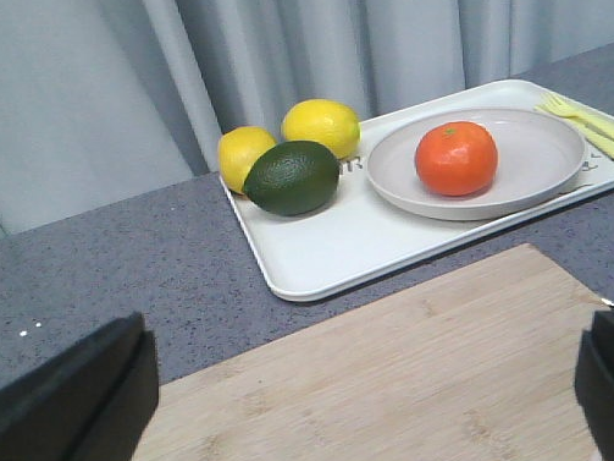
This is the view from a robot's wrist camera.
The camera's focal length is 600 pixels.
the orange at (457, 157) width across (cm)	6.9
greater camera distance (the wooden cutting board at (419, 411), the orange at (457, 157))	orange
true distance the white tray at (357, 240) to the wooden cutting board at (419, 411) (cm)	19.0
